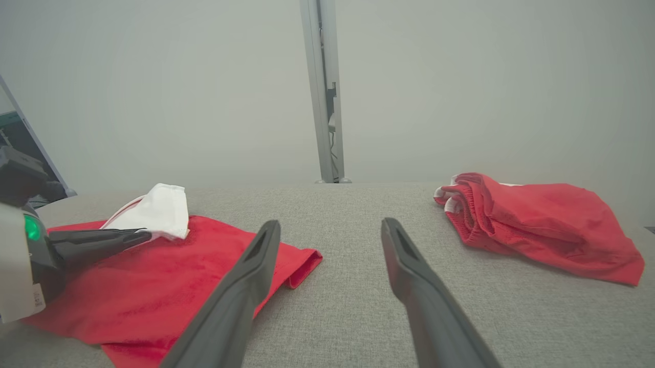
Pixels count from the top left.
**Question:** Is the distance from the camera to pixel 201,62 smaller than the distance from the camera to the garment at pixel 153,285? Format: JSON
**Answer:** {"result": false}

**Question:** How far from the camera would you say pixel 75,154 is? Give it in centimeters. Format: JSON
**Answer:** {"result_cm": 82.9}

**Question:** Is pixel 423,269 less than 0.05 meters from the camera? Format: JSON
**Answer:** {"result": false}

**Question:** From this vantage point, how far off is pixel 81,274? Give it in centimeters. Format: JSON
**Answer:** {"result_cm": 23.7}

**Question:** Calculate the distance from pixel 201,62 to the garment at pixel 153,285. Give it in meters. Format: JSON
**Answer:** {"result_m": 0.608}

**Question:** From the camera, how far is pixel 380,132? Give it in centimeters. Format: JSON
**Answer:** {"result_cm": 68.8}

